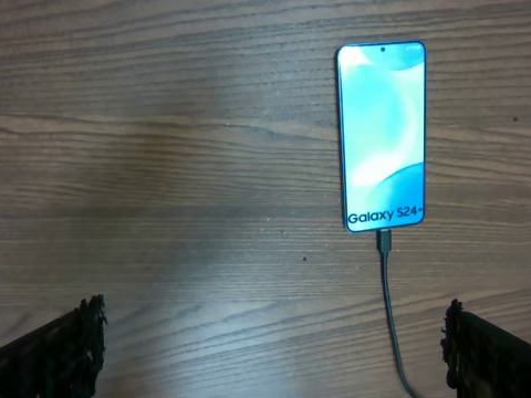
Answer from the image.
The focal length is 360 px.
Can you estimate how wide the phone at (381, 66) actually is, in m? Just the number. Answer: 0.075
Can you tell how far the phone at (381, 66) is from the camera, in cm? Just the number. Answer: 29.0
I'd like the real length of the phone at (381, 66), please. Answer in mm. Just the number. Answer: 156
